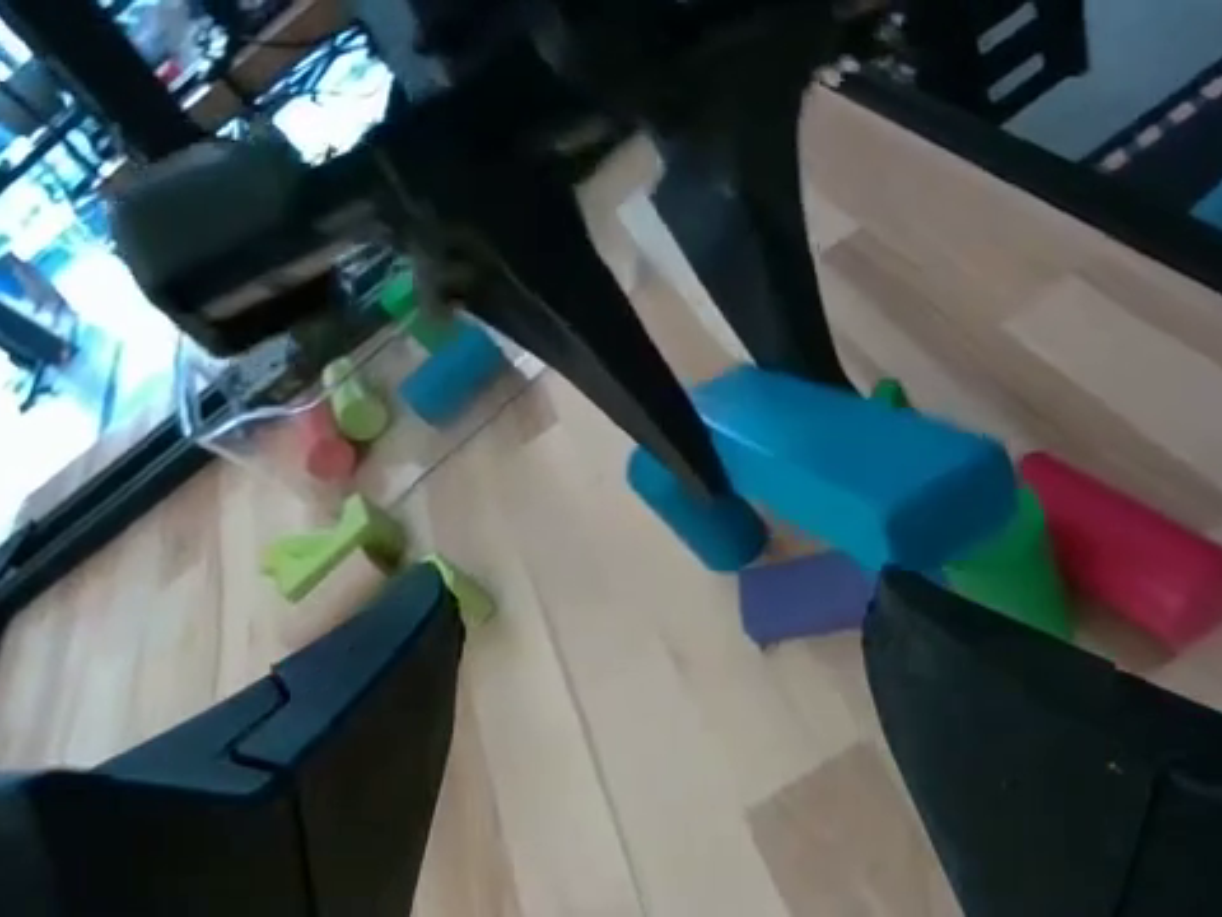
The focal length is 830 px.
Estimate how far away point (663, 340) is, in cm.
42.6
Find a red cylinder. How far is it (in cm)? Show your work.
Location: (1139, 561)
Edges: (1094, 597), (1143, 505)
Size in pixels = sqrt((1143 - 1094)^2 + (597 - 505)^2) = 104 px
Physical size ≈ 2.9 cm
Depth = focal length * physical size / size in pixels = 830 * 2.9 / 104 = 23.1 cm
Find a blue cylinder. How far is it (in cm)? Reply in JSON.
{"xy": [719, 526], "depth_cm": 30.1}
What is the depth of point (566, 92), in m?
0.159
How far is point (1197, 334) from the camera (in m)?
0.275
